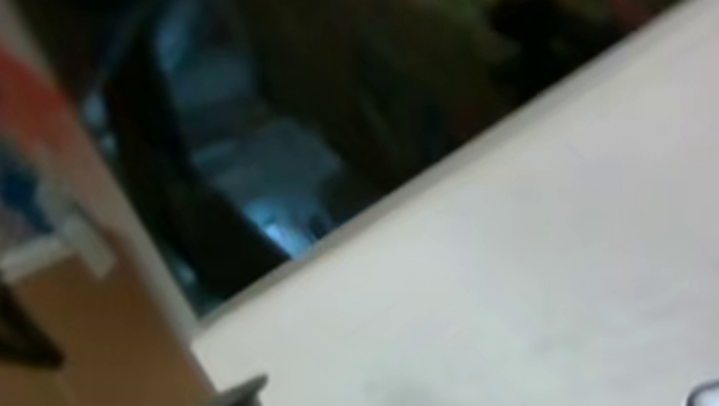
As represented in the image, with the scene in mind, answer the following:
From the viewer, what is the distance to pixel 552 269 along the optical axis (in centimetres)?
53.2

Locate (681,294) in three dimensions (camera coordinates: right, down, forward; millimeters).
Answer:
(234, 67, 487)

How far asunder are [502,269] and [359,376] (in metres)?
0.212

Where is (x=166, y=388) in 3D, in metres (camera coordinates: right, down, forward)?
(-0.241, 0.232, 0.804)

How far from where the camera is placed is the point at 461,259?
0.571 meters

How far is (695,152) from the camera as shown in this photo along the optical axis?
17.83 inches

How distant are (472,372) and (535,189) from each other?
188 millimetres

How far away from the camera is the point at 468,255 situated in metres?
0.566

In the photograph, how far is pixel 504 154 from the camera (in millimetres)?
521

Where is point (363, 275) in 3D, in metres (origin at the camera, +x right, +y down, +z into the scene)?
(0.004, 0.070, 0.632)

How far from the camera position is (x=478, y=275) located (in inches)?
22.38

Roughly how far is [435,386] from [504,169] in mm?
232

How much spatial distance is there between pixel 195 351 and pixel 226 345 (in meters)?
0.069

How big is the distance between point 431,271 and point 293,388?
0.249m

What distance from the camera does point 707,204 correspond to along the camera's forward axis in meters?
0.458

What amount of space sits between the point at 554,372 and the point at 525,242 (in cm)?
11.8

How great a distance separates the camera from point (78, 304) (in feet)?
2.554

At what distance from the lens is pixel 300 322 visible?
27.43 inches
